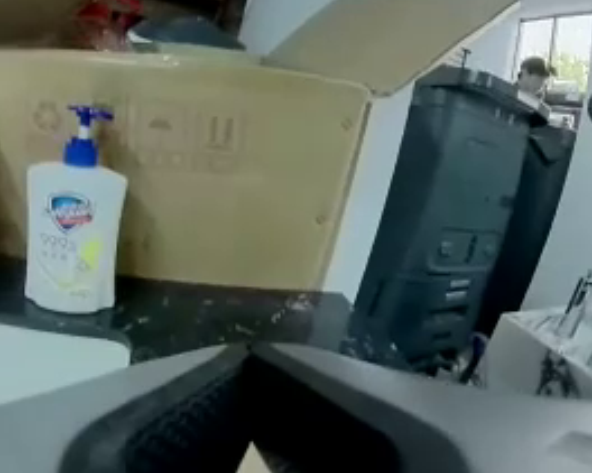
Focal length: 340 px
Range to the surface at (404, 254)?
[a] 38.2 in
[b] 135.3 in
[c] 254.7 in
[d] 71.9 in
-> [a]
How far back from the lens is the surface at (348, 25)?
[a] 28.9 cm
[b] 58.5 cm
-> [b]
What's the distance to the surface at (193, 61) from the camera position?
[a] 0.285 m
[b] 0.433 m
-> [a]
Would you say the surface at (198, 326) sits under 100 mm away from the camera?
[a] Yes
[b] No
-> [b]
